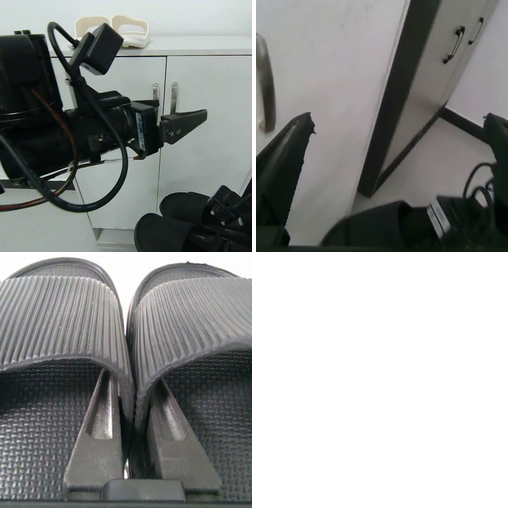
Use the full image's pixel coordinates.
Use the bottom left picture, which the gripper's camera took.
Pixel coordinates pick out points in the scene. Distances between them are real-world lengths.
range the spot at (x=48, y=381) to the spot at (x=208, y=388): 0.09 m
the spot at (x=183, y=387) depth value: 0.12 m
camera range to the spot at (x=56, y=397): 0.12 m
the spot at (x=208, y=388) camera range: 0.12 m
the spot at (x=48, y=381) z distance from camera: 0.12 m
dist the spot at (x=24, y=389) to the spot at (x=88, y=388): 0.03 m
